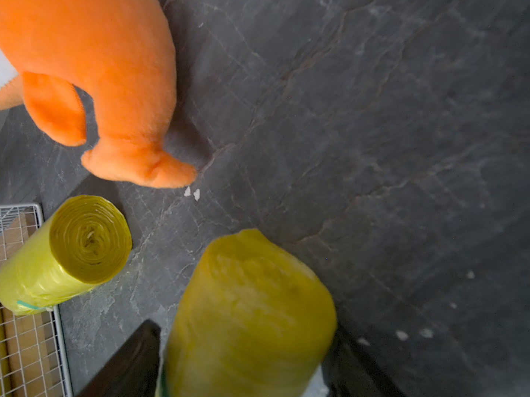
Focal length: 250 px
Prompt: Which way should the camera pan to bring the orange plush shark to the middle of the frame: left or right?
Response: left

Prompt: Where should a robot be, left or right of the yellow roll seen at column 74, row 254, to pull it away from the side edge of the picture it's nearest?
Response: right

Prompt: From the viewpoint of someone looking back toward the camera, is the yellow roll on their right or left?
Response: right

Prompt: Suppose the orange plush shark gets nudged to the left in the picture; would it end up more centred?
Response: no

